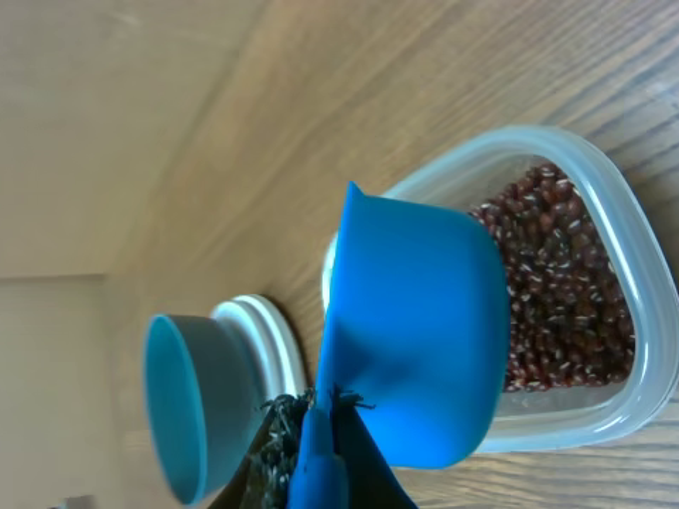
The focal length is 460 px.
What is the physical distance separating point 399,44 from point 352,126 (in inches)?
2.66

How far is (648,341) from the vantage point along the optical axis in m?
0.14

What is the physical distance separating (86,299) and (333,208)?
99.1 centimetres

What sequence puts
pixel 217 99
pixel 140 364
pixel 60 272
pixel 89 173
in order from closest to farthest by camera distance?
1. pixel 217 99
2. pixel 89 173
3. pixel 140 364
4. pixel 60 272

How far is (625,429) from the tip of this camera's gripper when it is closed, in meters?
0.10

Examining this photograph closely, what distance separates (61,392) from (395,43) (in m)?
1.10

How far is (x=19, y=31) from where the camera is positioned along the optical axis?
0.41 meters

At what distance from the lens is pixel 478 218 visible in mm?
215

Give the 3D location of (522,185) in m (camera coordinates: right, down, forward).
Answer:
(0.077, -0.029, 0.195)

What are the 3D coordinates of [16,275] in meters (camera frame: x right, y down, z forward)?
(-0.733, 0.046, 1.010)

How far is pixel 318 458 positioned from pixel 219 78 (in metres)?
0.54

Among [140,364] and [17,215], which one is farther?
[140,364]

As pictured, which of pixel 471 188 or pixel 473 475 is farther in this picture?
pixel 473 475

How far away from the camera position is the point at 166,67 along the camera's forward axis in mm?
496

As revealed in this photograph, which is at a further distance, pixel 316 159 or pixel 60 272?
pixel 60 272

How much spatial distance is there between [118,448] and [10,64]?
3.003ft

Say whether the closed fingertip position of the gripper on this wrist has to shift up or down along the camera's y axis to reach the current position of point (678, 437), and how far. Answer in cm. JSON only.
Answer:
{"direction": "down", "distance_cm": 4.2}

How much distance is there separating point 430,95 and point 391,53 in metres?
0.05

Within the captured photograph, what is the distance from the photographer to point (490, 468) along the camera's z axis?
10.48 inches

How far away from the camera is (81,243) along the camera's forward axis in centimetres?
91.2

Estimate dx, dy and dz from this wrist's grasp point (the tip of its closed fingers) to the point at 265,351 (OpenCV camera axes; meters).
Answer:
(-0.062, 0.050, 0.305)

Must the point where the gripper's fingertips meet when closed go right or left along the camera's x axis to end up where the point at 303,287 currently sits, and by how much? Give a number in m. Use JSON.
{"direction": "left", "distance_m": 0.030}

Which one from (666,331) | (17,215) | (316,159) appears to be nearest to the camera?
(666,331)

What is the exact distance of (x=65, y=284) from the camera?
43.59 inches

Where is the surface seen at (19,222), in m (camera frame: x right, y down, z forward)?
(-0.555, -0.055, 0.771)

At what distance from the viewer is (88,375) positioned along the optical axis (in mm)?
1078

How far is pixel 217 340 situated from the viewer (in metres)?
0.39
